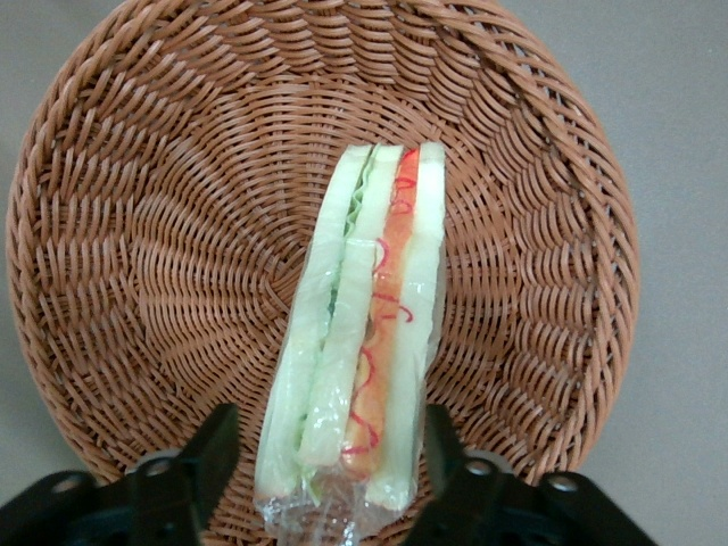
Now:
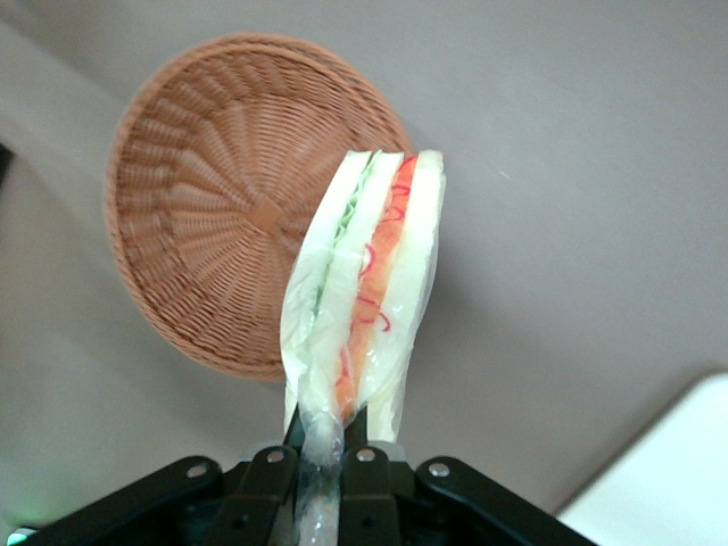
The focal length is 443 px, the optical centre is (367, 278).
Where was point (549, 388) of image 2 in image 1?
out of view
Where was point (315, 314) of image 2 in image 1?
moved
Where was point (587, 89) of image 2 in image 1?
out of view
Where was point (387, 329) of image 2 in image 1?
moved
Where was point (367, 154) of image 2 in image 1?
moved
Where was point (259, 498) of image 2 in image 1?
on the gripper
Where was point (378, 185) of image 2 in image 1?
moved
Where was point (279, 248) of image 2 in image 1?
hidden
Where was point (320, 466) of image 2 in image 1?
moved
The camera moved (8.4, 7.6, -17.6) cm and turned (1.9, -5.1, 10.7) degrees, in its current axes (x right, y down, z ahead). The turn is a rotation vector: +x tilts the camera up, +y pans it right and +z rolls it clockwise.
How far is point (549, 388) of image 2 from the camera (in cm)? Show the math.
Match in image 1: out of view, so can't triangulate
Depth by eye ≈ 40.7 cm
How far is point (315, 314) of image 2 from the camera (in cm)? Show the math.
Match in image 1: it moved, so can't triangulate
Depth by eye ≈ 15.6 cm
